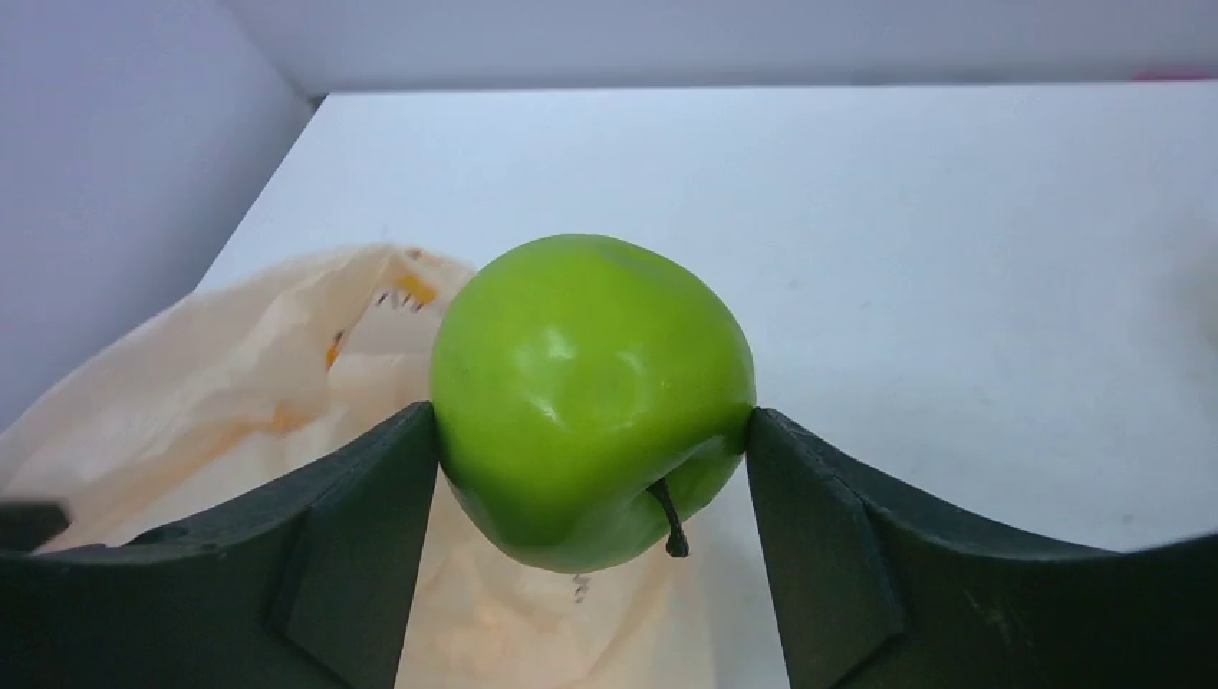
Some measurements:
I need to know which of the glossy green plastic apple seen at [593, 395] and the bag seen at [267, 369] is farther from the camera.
The bag.
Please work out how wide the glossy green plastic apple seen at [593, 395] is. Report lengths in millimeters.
That'd be about 70 mm.
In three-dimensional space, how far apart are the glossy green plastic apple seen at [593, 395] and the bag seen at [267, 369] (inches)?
That's roughly 7.2 in.
